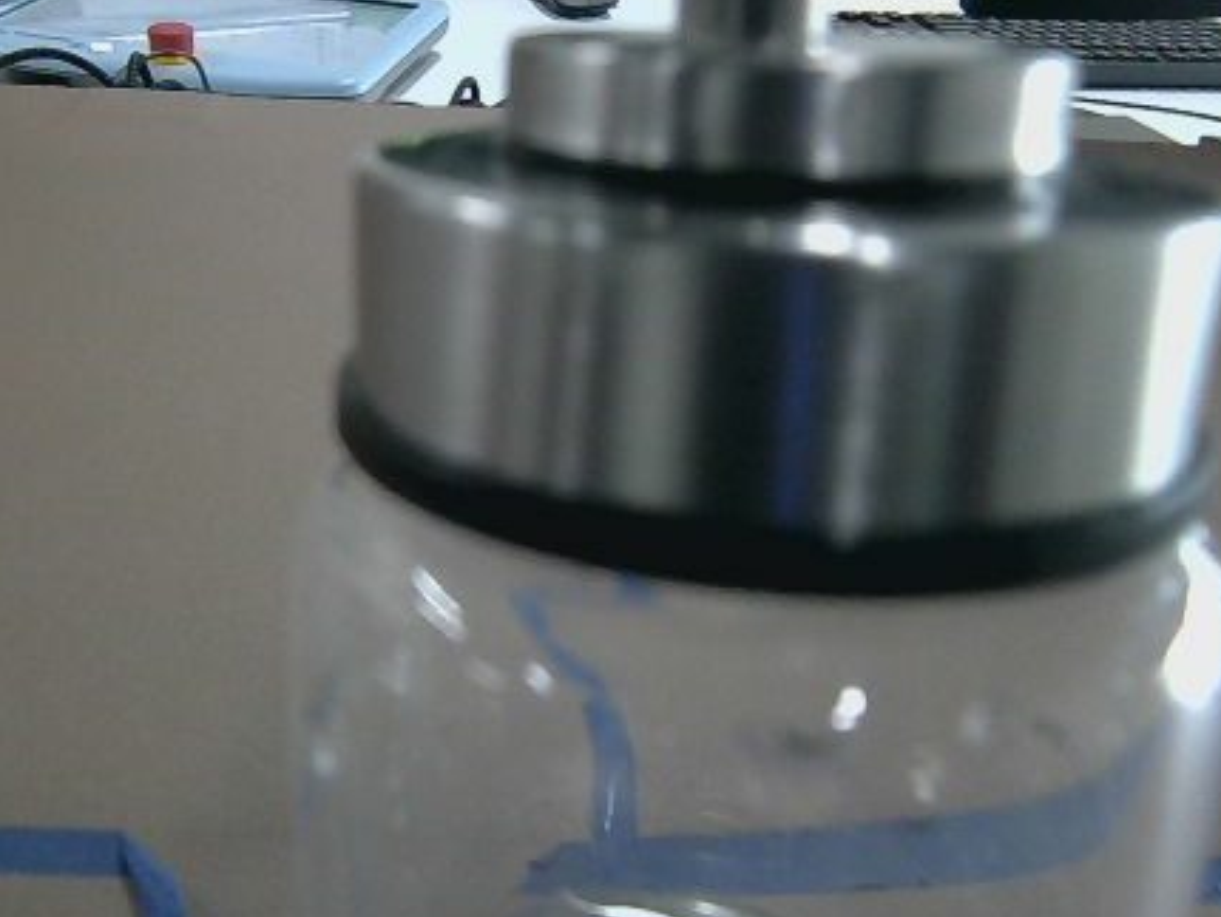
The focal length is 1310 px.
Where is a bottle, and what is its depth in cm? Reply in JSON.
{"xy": [620, 847], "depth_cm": 24.0}
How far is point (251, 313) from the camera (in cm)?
40.9
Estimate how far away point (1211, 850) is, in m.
0.251
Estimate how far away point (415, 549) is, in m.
0.312
